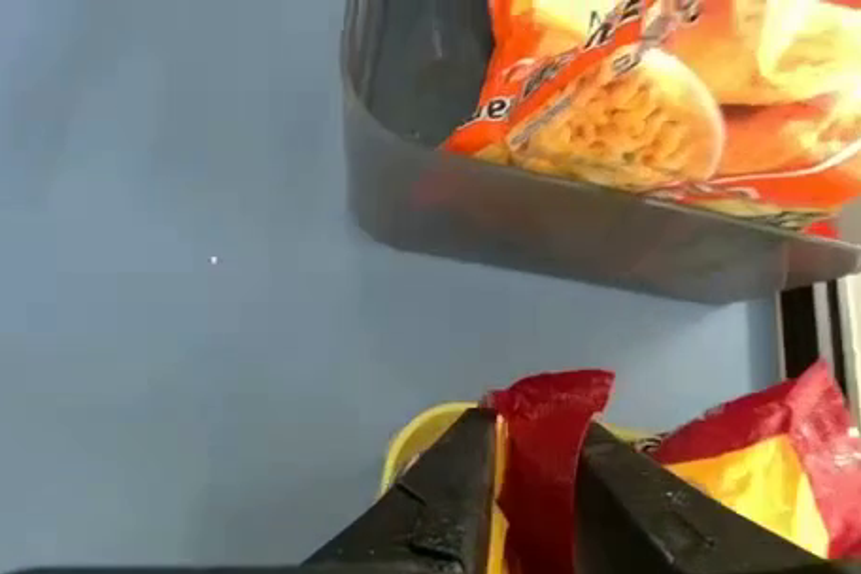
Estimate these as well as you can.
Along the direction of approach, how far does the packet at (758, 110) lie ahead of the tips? 2.4 cm
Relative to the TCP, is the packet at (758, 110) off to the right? Yes
